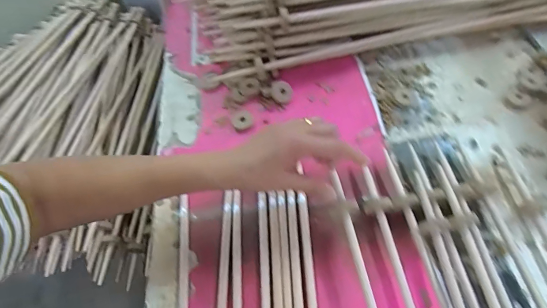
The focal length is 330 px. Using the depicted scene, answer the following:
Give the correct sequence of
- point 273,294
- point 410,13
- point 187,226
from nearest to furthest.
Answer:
point 273,294, point 187,226, point 410,13

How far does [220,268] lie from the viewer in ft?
1.348

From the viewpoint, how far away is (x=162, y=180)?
34.2 cm

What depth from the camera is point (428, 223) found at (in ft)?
1.228

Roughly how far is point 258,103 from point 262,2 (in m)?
0.152

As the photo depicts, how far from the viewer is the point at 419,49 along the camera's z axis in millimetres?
570

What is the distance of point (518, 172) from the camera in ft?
1.455

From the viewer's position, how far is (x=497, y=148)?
46.7cm

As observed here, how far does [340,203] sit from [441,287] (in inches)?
6.12

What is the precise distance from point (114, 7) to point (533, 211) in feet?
3.426

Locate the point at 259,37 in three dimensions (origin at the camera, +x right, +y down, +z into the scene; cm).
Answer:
(-2.3, -19.2, 54.0)

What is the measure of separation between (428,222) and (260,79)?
33.2 cm

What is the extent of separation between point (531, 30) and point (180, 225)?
67.5 centimetres

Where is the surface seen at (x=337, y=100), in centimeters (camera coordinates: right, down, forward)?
(10.4, -8.8, 52.8)

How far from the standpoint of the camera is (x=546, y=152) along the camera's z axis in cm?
45.7

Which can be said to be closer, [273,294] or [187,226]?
[273,294]

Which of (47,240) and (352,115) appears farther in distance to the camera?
(47,240)

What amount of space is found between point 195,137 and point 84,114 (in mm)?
337

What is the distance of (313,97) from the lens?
0.535 meters

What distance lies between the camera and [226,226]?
0.437 meters

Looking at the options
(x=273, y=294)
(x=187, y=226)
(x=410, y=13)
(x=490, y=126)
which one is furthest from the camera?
(x=410, y=13)

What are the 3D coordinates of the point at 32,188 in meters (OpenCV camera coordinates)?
(-0.240, 0.034, 0.331)

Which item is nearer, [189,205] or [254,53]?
[189,205]
